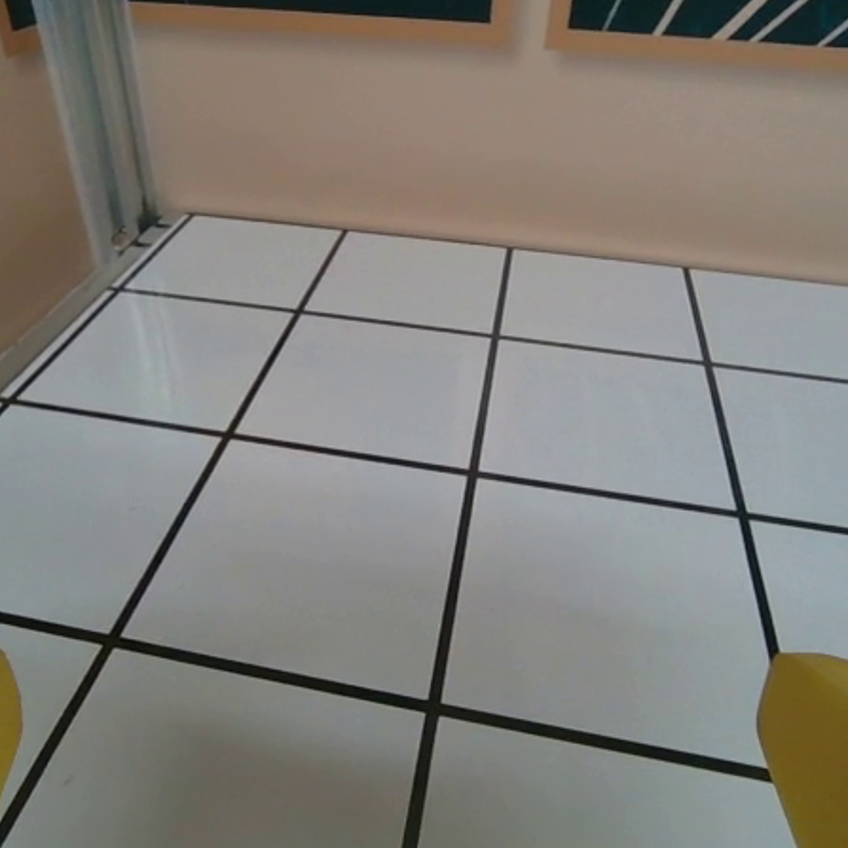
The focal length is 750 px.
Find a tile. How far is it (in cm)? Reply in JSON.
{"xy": [184, 763], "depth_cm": 19.9}
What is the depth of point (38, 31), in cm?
42.1
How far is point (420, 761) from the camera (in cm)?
20.0
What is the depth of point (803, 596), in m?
0.245
